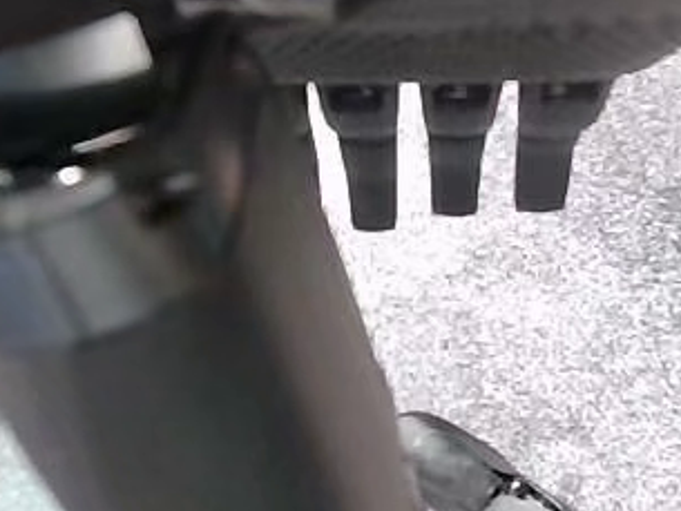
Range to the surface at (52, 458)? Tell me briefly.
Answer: Depth: 6.8 cm.
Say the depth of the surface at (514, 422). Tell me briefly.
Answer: Its depth is about 55.4 cm.
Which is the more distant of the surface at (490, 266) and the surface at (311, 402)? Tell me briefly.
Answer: That's the surface at (490, 266).
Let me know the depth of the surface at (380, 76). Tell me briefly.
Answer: 7.9 cm, roughly.
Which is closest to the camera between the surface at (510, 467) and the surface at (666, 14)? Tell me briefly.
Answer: The surface at (666, 14), I think.
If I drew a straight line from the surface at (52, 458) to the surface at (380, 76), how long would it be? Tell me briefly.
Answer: Approximately 5.4 cm.
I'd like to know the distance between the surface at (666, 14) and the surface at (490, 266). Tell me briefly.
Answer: About 54.8 cm apart.
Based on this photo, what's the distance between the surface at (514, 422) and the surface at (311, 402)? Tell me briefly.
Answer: 51.9 cm
